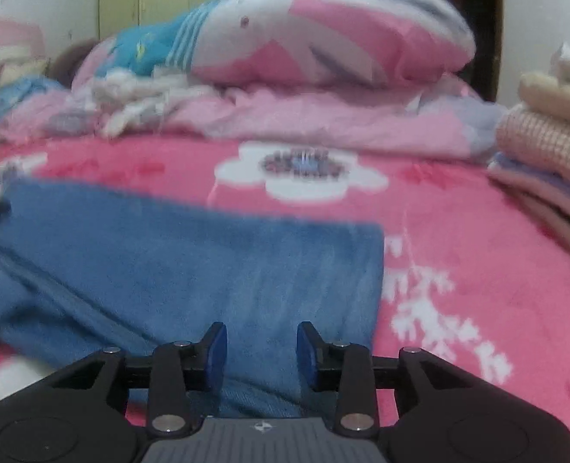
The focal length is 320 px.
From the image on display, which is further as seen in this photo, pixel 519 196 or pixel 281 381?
pixel 519 196

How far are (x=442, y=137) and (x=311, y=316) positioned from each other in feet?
1.696

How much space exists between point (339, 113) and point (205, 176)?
295 millimetres

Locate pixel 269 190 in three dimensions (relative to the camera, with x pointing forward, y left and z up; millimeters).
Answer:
(392, 19, 50)

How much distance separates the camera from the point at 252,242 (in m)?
0.246

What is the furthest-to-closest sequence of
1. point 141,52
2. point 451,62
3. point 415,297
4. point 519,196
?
point 141,52
point 451,62
point 519,196
point 415,297

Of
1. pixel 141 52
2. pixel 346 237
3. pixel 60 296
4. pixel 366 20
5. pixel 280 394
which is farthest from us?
pixel 141 52

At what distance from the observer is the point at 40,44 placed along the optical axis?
43.17 inches

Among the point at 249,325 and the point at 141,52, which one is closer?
the point at 249,325

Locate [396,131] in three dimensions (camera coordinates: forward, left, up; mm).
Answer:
(549, -206, 183)

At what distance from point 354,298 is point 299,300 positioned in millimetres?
34

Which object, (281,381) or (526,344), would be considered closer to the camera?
(281,381)

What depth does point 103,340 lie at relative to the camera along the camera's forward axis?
0.151 meters

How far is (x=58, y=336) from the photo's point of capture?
150 millimetres

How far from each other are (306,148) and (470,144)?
33.1cm

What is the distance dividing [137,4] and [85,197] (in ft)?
7.048

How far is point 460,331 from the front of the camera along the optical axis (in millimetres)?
188

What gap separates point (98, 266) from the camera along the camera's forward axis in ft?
0.673

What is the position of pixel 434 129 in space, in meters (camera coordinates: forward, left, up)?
(0.560, -0.292, 0.201)

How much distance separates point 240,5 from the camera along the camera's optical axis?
59.8cm

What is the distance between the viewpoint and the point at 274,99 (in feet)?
2.092

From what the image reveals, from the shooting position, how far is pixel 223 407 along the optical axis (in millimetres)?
130

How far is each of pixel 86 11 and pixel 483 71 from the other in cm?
267.8
